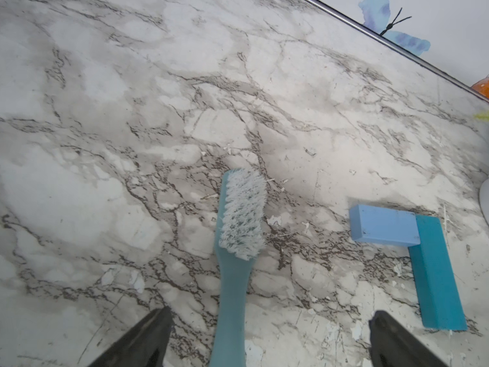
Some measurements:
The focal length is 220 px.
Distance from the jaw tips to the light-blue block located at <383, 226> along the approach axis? 9.9 centimetres
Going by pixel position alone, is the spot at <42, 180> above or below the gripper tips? above
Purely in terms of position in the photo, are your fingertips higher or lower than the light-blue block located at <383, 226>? lower
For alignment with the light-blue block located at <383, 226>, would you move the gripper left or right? right
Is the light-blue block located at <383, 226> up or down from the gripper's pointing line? down
